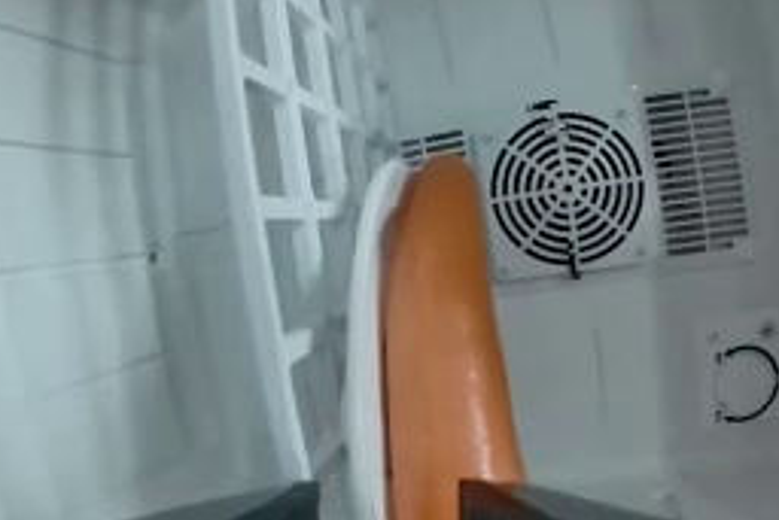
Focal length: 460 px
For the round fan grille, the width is 8 centimetres.
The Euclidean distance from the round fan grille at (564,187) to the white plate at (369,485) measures 18 centimetres.
